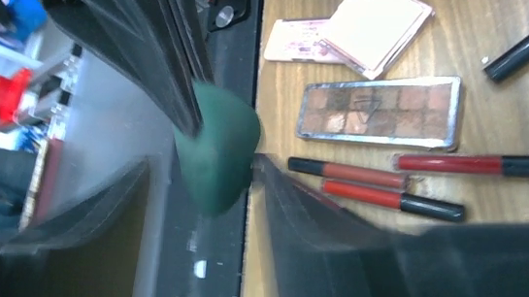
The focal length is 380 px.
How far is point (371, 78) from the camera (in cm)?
30.7
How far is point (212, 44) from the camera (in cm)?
50.0
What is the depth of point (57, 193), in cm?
68.9
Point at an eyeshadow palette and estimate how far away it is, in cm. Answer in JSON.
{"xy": [413, 113], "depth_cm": 27.7}
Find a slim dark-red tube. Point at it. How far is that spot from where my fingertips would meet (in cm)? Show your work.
Where the fingertips would meet: at (205, 163), depth ~ 14.9 cm
Slim dark-red tube: at (387, 198), depth ~ 26.7 cm
Ahead = object depth - fingertip depth = 26.7 - 14.9 = 11.8 cm
Right of the fingertips ~ 12.4 cm
Down from the fingertips ~ 4.1 cm
Straight-line distance = sqrt(ahead**2 + right**2 + down**2) = sqrt(11.8**2 + 12.4**2 + 4.1**2) = 17.6 cm
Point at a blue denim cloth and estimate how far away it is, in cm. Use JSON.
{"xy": [8, 168], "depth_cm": 99.0}
